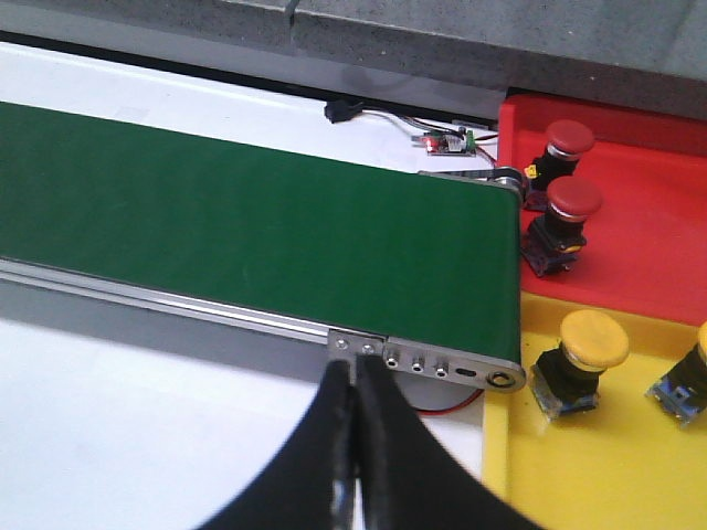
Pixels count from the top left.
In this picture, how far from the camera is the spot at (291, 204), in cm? Approximately 37.8cm.
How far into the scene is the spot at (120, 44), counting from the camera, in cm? That's 61.4cm.
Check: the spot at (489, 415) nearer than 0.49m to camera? yes
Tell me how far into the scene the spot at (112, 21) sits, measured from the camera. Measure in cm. It's about 58.4cm away.
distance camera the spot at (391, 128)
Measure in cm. Roughly 56.2cm from the viewpoint.
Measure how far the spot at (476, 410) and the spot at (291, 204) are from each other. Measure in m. Approximately 0.186m.
